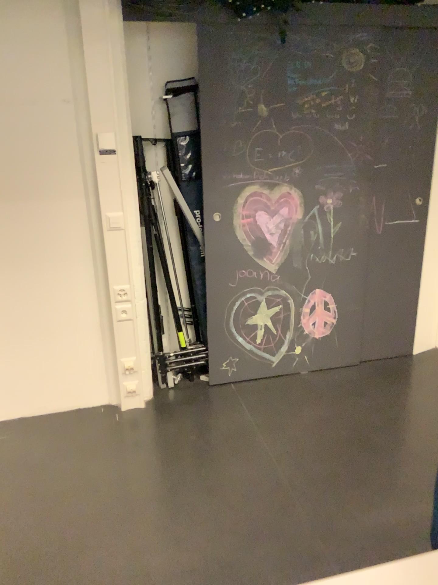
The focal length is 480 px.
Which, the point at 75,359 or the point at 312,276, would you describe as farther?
the point at 312,276

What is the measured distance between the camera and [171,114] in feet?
9.02

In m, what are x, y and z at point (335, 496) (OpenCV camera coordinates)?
(0.50, 0.90, 2.07)

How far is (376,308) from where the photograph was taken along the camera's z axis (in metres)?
3.16

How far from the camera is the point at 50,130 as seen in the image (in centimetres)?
234

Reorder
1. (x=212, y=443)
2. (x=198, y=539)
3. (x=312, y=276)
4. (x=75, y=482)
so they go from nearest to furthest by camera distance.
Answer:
(x=198, y=539) → (x=75, y=482) → (x=212, y=443) → (x=312, y=276)

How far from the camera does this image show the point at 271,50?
2504mm

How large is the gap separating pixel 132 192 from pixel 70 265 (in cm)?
51

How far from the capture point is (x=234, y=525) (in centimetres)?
194

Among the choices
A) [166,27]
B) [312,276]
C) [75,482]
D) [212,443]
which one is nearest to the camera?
[75,482]

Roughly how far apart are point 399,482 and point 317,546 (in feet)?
1.74

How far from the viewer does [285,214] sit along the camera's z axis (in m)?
2.79

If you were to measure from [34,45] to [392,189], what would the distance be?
6.88 feet

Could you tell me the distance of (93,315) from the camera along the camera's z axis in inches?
105

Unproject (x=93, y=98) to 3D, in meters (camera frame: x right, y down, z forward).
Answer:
(-0.60, -0.91, 2.34)

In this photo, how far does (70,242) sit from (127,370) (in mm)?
773

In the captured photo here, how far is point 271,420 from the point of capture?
8.61 feet

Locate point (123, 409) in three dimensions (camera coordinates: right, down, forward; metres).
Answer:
(-0.54, 0.70, 2.77)

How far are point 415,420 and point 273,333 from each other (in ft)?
3.04

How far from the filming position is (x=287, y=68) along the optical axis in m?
2.55

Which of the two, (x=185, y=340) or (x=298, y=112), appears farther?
(x=185, y=340)

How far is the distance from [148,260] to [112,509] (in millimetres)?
1442

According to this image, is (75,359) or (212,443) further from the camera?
(75,359)
